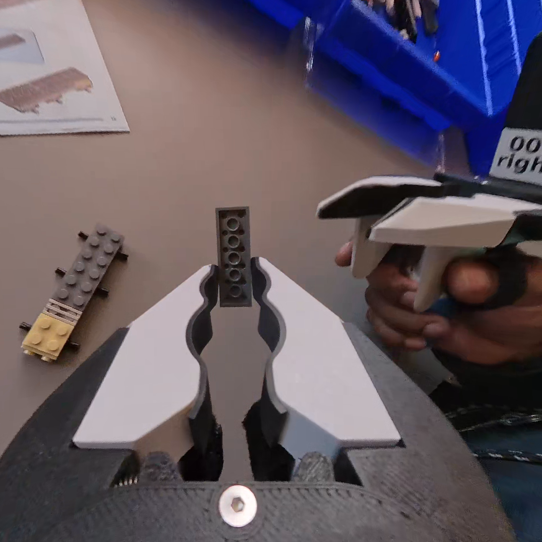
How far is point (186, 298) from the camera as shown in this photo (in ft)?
0.341

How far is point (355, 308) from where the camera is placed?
0.875 ft

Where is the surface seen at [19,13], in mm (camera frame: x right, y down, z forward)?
(-150, -152, 181)

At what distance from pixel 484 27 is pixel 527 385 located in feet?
1.309

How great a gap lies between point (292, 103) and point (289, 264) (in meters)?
0.152

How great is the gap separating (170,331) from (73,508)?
0.048m

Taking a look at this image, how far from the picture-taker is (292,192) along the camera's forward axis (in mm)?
264

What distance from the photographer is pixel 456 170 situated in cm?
42.3

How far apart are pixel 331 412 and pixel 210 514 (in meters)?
0.034

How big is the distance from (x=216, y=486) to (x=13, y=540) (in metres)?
0.034

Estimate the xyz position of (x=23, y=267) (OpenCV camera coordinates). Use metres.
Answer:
(-0.128, -0.002, 0.146)

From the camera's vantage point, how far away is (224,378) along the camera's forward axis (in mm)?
188

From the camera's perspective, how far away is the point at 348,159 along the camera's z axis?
315mm

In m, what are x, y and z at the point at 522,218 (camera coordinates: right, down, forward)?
(0.105, -0.021, 0.147)

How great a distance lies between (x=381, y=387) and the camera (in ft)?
0.251

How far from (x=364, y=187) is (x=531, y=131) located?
129mm

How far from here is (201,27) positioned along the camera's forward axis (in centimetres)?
25.8

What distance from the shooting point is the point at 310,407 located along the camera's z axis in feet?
0.227
